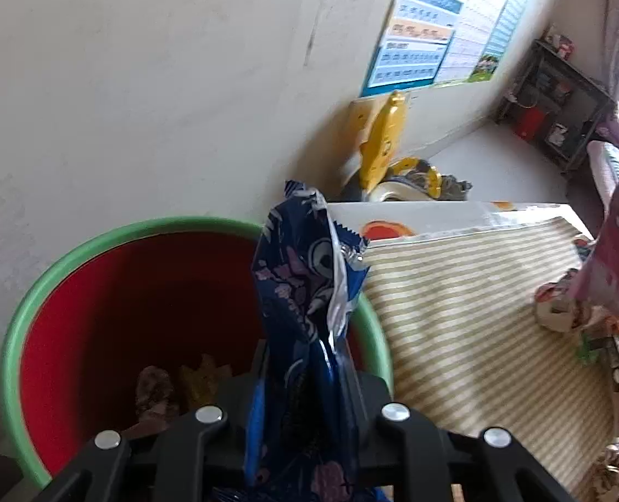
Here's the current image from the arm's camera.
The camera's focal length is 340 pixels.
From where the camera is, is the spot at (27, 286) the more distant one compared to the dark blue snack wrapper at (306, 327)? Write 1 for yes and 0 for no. 1
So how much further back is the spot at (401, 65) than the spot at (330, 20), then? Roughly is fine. About 253 millimeters
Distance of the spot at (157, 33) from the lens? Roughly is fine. About 274 millimeters
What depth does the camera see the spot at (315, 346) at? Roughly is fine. About 99 millimeters
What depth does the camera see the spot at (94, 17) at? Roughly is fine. About 208 millimeters
